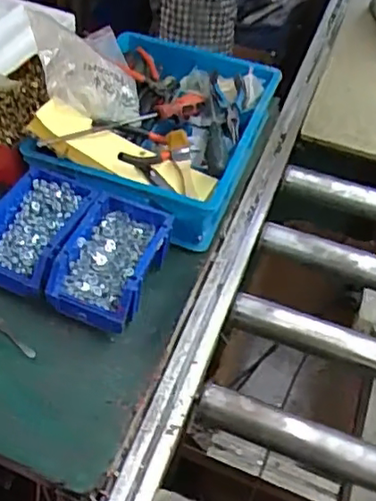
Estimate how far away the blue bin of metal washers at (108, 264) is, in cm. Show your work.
Endpoints: (140, 202), (77, 321)
Actual size ≈ 16.1 cm
Size in pixels = √((140 - 77)² + (321 - 202)²) = 135 px
Focal length ≈ 610 px
Distance = focal length × actual size / size in pixels = 610 × 16.1 / 135 = 72.7 cm
